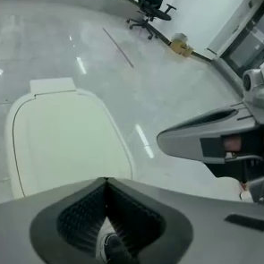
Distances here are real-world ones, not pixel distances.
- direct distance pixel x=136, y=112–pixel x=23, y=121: 79 cm
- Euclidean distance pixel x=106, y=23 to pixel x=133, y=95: 151 cm
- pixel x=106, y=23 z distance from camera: 161 cm
